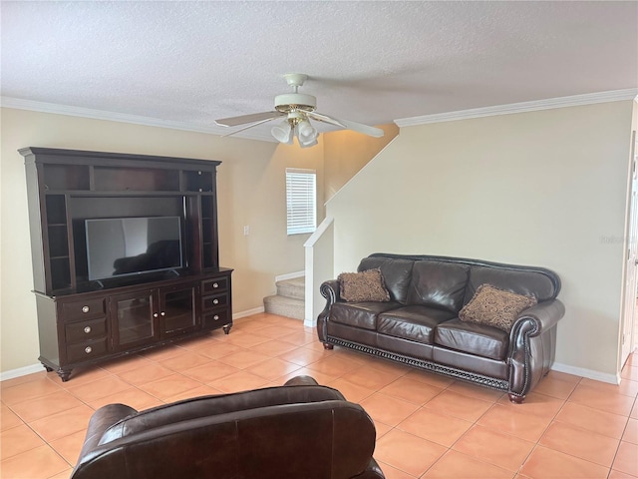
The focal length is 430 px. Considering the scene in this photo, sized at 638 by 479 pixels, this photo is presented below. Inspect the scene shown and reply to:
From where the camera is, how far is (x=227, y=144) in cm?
547

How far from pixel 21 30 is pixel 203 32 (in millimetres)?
913

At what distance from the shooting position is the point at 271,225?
6.13 m

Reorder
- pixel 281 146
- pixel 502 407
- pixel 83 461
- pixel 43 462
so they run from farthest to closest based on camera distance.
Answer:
pixel 281 146 > pixel 502 407 > pixel 43 462 > pixel 83 461

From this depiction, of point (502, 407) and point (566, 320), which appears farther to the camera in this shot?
point (566, 320)

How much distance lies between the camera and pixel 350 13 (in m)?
2.01

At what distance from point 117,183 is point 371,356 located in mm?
3137

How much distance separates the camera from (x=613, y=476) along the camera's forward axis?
246 cm

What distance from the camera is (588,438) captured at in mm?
2848

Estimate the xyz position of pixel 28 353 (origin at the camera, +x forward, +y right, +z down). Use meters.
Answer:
(3.94, -2.66, 1.05)

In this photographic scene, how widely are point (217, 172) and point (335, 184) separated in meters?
2.11

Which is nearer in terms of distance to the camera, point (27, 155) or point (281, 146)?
point (27, 155)

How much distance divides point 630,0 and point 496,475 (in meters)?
2.49

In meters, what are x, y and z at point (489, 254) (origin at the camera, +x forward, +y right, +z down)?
(4.35, 1.73, 0.16)

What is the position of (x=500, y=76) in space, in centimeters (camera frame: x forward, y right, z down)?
(306, 130, -116)

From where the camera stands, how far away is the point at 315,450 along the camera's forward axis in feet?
4.67

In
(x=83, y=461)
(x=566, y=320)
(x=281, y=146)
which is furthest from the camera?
(x=281, y=146)

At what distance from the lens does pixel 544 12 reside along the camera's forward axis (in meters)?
2.00

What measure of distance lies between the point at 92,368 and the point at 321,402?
135 inches

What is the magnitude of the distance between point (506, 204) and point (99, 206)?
4.03 metres

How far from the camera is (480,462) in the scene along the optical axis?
2.60 meters

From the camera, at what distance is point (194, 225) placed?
499cm

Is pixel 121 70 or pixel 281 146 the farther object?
pixel 281 146
